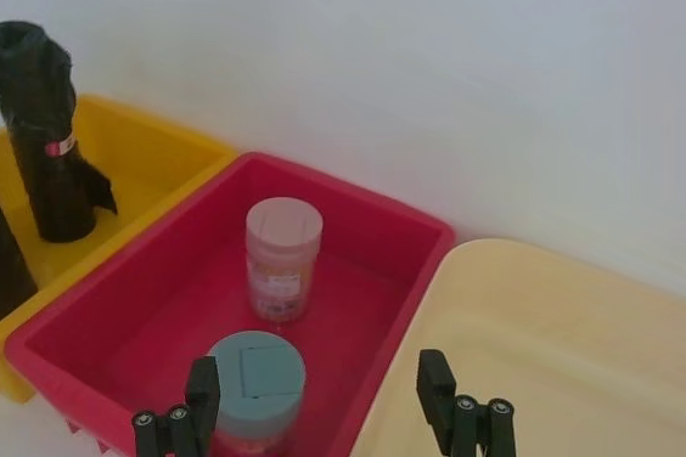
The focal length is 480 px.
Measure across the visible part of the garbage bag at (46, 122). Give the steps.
Real size ~ 16.3 cm
Endpoints: (11, 21), (86, 234)
Size in pixels = sqrt((86 - 11)**2 + (234 - 21)**2) = 226 px
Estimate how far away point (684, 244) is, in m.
0.289
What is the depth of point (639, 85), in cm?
25.4
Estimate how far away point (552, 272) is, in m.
0.326
